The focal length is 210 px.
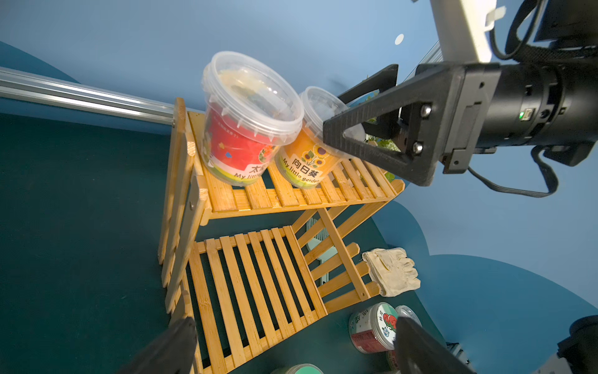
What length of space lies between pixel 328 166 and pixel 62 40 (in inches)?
17.75

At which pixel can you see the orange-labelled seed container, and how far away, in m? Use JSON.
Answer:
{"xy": [307, 162], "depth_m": 0.191}

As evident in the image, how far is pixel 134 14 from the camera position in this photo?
32.8 cm

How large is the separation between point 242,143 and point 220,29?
1.249ft

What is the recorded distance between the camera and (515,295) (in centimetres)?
53.8

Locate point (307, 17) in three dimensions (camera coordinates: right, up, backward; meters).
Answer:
(0.026, 0.358, -0.432)

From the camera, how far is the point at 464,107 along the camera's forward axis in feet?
0.438

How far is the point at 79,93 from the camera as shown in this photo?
1.144 ft

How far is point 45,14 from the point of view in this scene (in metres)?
0.294

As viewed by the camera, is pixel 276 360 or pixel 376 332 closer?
pixel 276 360

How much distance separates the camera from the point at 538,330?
1.679ft

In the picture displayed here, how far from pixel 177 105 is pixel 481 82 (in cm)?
21.0

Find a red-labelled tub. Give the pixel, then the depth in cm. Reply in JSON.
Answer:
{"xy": [239, 135], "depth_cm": 13.2}

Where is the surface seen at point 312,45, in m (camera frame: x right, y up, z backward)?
(0.041, 0.339, -0.482)

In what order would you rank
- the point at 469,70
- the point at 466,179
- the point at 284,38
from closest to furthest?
the point at 469,70
the point at 284,38
the point at 466,179

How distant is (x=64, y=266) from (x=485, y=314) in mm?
931

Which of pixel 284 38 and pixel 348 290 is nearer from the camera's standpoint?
pixel 284 38

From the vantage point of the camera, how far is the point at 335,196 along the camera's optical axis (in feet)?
0.769

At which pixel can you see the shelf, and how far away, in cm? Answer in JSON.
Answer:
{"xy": [259, 275], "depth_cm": 42.6}

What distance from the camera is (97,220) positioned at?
339 mm
